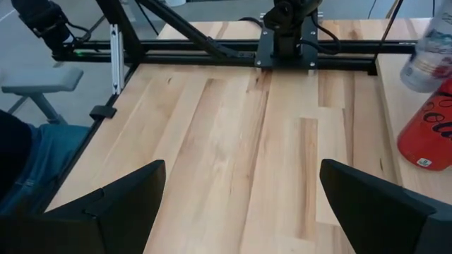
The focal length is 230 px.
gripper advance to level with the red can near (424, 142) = 5.6 in
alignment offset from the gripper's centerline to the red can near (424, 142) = right: 8.7 in; down: 2.0 in
